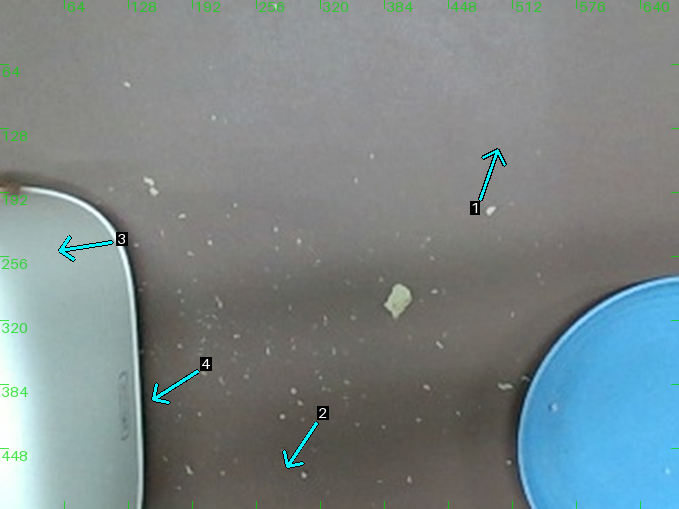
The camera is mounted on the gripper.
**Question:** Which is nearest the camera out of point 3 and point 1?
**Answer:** point 3

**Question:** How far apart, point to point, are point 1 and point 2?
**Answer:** 228 millimetres

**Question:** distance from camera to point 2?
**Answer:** 523 millimetres

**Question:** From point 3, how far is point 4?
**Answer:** 134 millimetres

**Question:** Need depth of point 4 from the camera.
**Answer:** 520 millimetres

